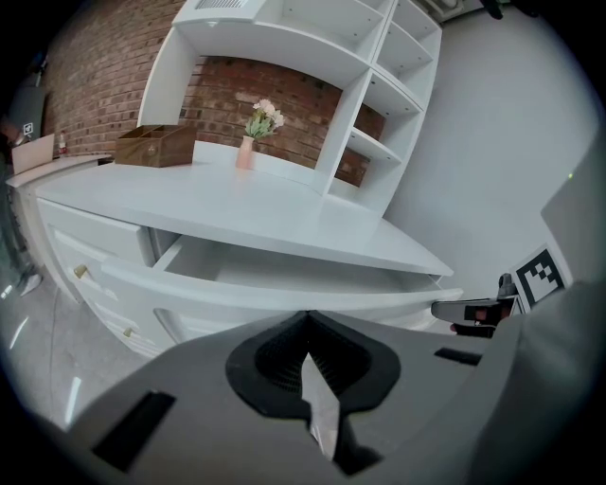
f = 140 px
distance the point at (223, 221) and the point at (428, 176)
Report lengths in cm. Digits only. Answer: 100.7
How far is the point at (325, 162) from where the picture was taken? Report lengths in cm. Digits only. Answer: 51.9
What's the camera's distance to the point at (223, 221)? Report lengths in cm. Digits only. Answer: 13.2
